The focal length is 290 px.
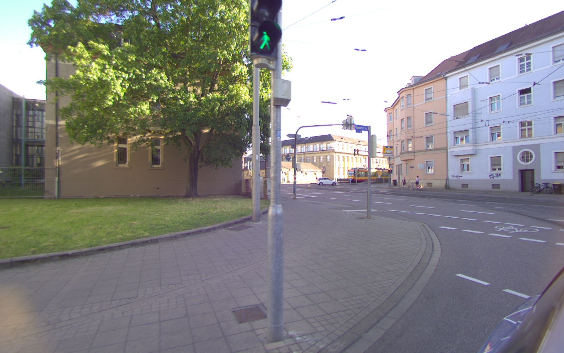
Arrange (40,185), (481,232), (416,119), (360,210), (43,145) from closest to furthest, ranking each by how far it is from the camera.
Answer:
(481,232)
(360,210)
(43,145)
(40,185)
(416,119)

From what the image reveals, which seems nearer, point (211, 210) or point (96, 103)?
point (211, 210)

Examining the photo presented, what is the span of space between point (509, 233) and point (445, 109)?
37075 mm

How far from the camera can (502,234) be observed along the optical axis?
754cm

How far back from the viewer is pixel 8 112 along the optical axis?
27.8 meters

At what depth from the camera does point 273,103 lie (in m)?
2.82

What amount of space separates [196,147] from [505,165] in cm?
3362

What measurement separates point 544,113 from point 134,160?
126ft

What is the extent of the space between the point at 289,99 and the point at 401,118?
159 feet

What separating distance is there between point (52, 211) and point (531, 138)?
4025 centimetres

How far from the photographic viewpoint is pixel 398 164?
54239 mm

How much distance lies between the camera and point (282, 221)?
10.0m

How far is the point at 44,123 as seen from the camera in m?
19.3

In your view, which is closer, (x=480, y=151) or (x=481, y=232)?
(x=481, y=232)

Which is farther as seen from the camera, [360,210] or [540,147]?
[540,147]

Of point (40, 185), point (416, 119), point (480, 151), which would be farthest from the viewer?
point (416, 119)

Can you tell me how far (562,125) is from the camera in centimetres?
2845

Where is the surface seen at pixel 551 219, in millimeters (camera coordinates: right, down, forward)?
(9345, 1535, 9987)

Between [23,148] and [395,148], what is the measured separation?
55304mm

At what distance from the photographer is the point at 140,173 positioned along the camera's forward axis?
70.5 ft

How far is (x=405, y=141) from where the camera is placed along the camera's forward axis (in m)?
45.6

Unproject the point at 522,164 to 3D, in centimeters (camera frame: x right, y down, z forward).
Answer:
(2604, -91, 3113)

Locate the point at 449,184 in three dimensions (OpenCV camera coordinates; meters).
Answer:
(22.74, 1.37, 38.66)
